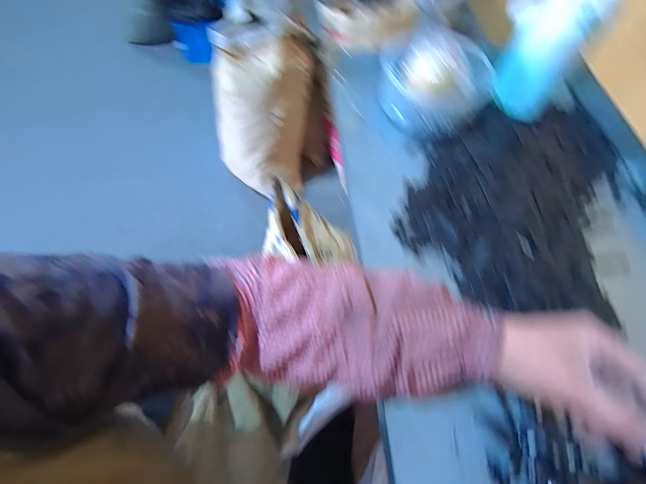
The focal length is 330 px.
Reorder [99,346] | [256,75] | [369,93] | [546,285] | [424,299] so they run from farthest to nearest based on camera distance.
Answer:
[256,75]
[369,93]
[546,285]
[424,299]
[99,346]

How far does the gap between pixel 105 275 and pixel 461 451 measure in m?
0.323

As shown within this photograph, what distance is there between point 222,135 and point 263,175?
21.2 cm

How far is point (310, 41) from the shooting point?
1.156m

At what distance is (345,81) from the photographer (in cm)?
53.4

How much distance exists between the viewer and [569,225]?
411 mm

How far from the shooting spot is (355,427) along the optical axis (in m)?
0.710

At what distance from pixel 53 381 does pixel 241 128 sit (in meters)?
1.156

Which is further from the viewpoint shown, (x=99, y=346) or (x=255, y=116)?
(x=255, y=116)

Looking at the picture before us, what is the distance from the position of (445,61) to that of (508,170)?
0.540 feet

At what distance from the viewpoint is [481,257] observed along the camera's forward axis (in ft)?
1.253

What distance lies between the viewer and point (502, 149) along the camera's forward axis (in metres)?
0.460

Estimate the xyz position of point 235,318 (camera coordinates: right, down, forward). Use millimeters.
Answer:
(-71, 62, 272)

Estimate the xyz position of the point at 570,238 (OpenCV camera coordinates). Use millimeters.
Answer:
(297, -4, 400)

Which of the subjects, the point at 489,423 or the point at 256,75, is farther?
the point at 256,75

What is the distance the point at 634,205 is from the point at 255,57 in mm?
1034

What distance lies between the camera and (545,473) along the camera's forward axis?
27.8 cm

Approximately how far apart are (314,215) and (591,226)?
0.886 meters

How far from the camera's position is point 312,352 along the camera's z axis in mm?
290

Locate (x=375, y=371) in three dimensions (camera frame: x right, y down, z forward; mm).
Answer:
(42, 105, 270)

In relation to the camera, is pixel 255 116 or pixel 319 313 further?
pixel 255 116

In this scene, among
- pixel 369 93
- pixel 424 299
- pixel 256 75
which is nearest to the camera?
pixel 424 299

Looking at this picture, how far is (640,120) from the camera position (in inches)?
44.58
